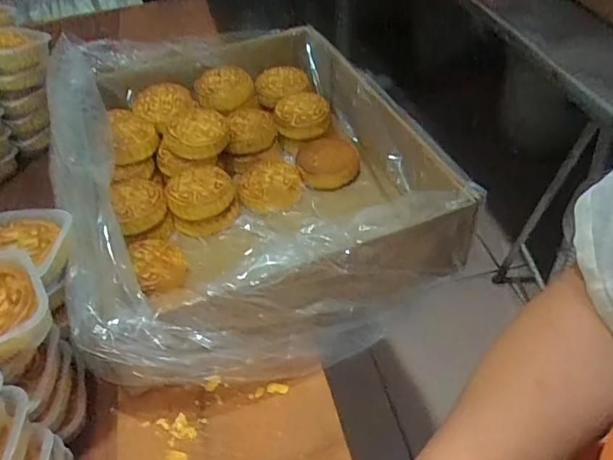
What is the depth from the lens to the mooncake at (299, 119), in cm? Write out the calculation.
Edges: (273, 114), (331, 114)
Physical span across the view ≈ 7.0 cm
Span in pixels = 331 - 273 = 58 px
Focal length ≈ 520 px
Depth = focal length * physical span / span in pixels = 520 * 7.0 / 58 = 62.8 cm
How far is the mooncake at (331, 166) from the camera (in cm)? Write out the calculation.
Edges: (295, 162), (360, 162)
Physical span across the view ≈ 7.6 cm
Span in pixels = 360 - 295 = 65 px
Depth = focal length * physical span / span in pixels = 520 * 7.6 / 65 = 60.8 cm
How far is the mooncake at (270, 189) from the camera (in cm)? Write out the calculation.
Edges: (236, 185), (303, 185)
Physical span across the view ≈ 7.4 cm
Span in pixels = 303 - 236 = 67 px
Depth = focal length * physical span / span in pixels = 520 * 7.4 / 67 = 57.4 cm
